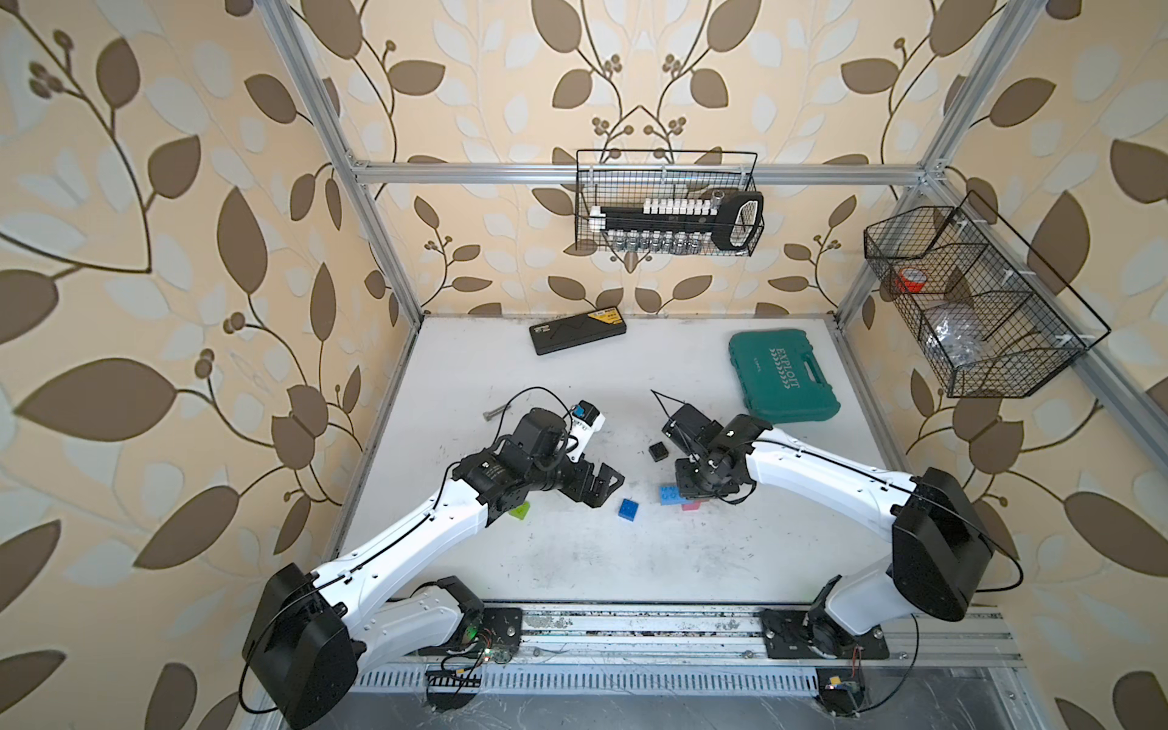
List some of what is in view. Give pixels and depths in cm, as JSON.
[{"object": "black lego brick", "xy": [657, 452], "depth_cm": 95.0}, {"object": "black yellow tool case", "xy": [558, 333], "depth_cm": 116.9}, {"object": "green plastic tool case", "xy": [780, 374], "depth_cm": 104.0}, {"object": "dark blue lego brick", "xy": [627, 509], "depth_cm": 87.8}, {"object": "aluminium base rail", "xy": [587, 636], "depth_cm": 76.6}]
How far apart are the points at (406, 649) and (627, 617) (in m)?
0.370
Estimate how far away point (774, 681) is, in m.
0.716
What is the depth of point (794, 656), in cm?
73.1
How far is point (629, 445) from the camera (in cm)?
98.5
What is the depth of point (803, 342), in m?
1.116
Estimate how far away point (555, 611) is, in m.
0.785
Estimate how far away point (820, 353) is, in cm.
114.5
